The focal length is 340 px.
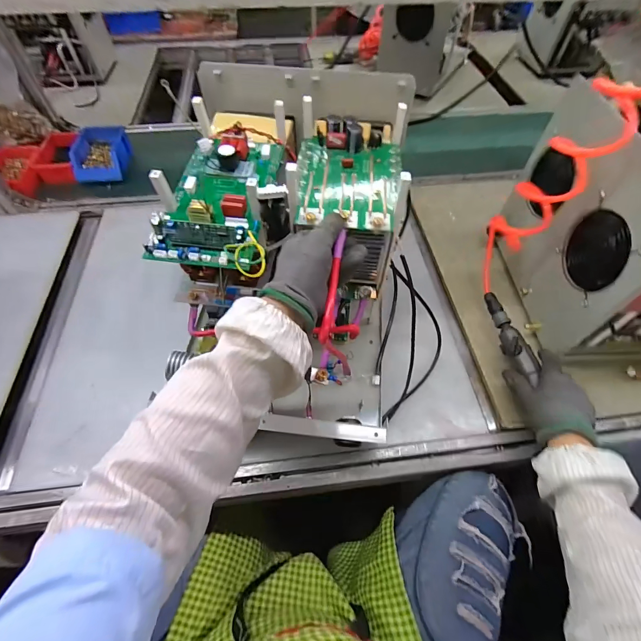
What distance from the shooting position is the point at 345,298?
1.738 ft

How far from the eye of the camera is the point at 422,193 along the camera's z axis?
0.819 metres

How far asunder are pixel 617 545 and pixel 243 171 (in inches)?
23.11

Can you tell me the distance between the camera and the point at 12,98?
813mm

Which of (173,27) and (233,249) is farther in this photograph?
(173,27)

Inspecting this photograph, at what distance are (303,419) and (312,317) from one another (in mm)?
189

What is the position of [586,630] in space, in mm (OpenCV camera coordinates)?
(234, 273, 301)

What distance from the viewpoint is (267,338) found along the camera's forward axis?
29.7 cm

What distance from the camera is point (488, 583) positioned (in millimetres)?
429

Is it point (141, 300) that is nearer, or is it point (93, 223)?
point (141, 300)

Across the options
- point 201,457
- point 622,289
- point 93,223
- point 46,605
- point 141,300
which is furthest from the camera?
point 93,223

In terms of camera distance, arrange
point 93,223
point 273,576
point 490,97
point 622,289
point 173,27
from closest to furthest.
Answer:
point 622,289 < point 273,576 < point 93,223 < point 490,97 < point 173,27

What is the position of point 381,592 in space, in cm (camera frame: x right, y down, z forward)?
(8.2, 36.5, 46.0)

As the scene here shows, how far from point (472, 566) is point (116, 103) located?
145.1 cm

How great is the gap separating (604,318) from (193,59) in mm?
1549

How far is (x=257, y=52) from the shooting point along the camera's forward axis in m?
1.337

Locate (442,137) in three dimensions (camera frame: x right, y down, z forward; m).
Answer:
(0.357, -0.537, 1.002)

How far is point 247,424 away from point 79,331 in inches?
18.43

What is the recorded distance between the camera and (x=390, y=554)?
0.484 m

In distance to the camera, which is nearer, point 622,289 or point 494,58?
point 622,289

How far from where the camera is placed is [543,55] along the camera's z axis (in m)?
1.174

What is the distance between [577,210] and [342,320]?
387 millimetres

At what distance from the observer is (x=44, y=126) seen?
2.798 ft
